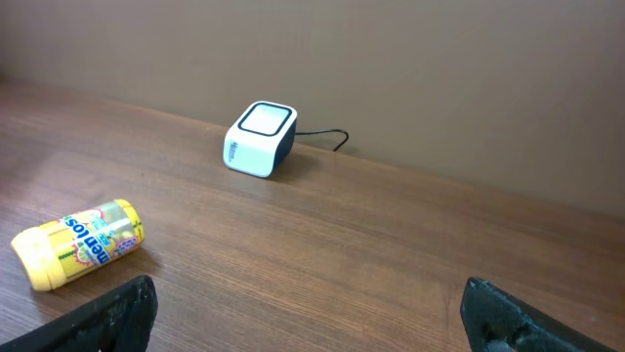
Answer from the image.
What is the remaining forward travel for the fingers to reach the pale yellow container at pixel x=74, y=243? 15.3 centimeters.
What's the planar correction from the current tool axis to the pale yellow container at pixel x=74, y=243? 20.8 centimeters to the left, 9.9 centimeters down.
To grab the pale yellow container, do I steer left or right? Left.
